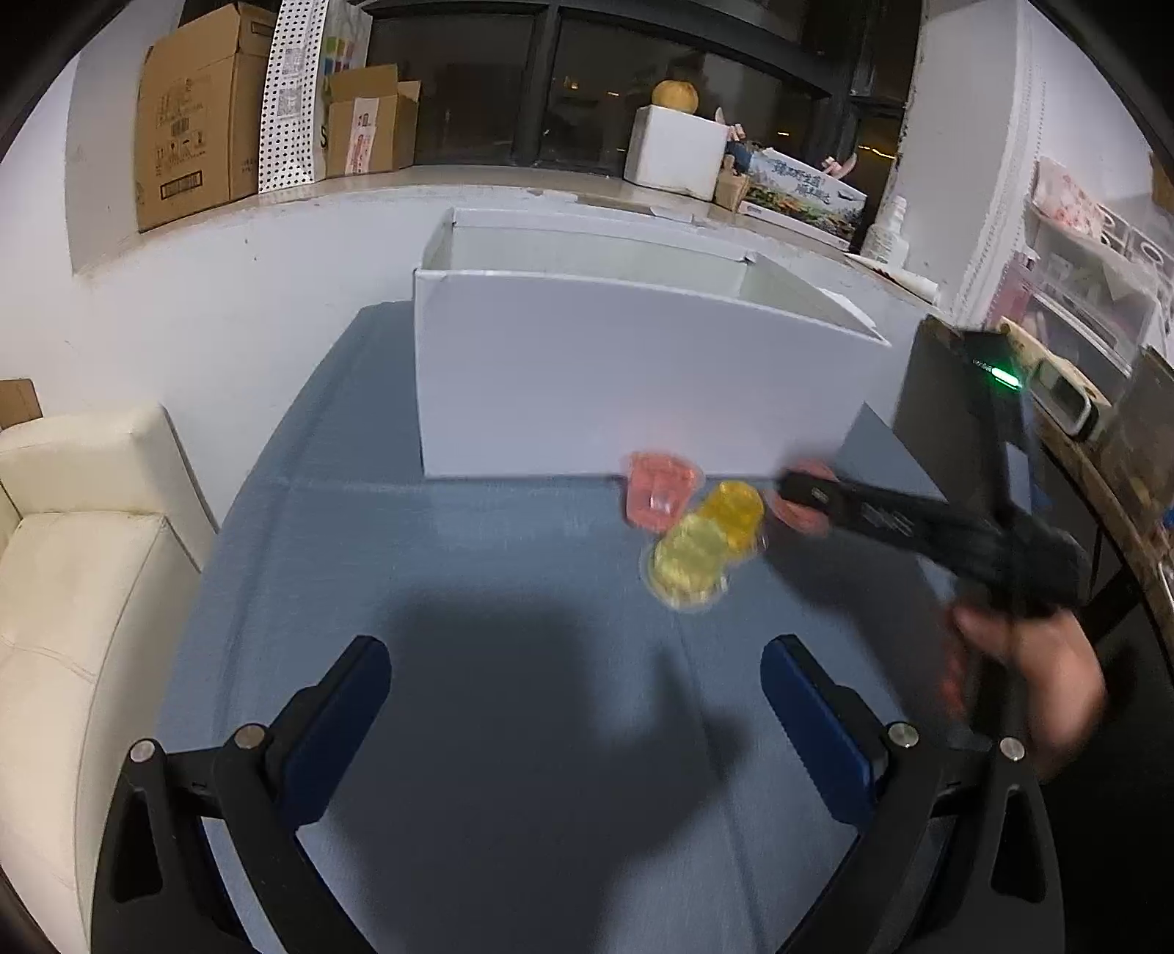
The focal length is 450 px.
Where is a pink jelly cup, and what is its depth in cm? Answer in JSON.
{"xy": [662, 481], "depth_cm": 23.6}
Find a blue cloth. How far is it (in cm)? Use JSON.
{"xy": [577, 770], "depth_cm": 15.2}
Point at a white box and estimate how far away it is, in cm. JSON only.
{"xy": [580, 339], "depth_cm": 20.1}
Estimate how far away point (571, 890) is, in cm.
11.7
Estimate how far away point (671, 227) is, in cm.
44.9
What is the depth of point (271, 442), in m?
0.25
